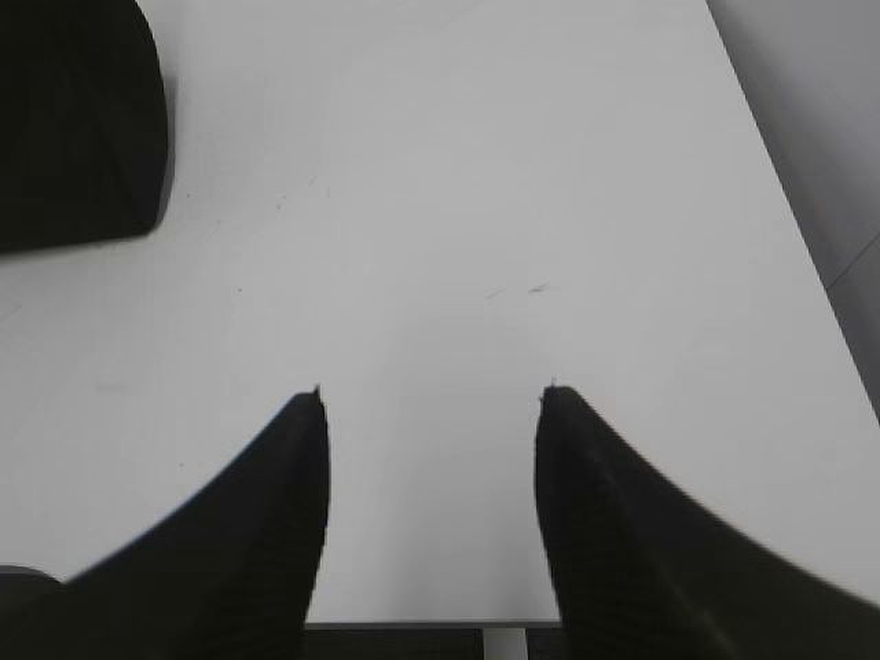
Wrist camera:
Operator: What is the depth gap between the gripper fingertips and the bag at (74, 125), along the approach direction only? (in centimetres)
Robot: 25.7
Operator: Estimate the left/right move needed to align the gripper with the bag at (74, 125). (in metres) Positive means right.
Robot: -0.178
